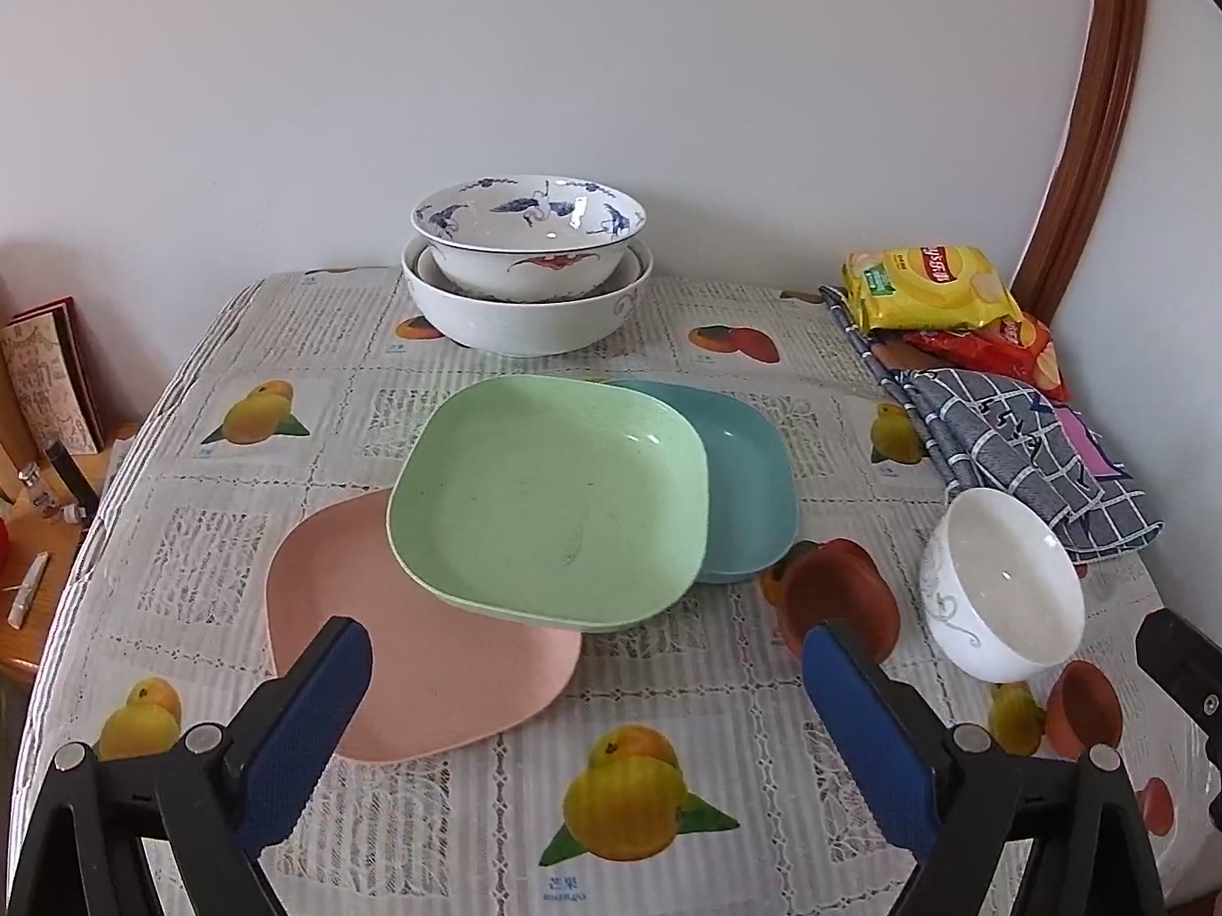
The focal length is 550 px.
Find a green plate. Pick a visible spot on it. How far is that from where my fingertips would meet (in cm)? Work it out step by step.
Where the fingertips would meet: at (585, 614), depth ≈ 13.1 cm
Green plate: at (543, 500), depth ≈ 27.6 cm
Forward = object depth - fingertip depth = 27.6 - 13.1 = 14.5 cm
Right of the fingertips ≈ -2.2 cm
Down from the fingertips ≈ -2.0 cm
Distance = sqrt(forward^2 + right^2 + down^2) = sqrt(14.5^2 + (-2.2)^2 + (-2.0)^2) = 14.8 cm
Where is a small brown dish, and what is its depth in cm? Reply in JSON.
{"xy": [834, 581], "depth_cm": 26.8}
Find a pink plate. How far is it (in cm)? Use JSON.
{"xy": [454, 677], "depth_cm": 23.4}
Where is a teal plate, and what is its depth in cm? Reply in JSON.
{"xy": [751, 476], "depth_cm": 33.3}
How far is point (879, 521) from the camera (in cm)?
32.8
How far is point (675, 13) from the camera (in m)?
0.356
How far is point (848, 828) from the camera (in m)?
0.196
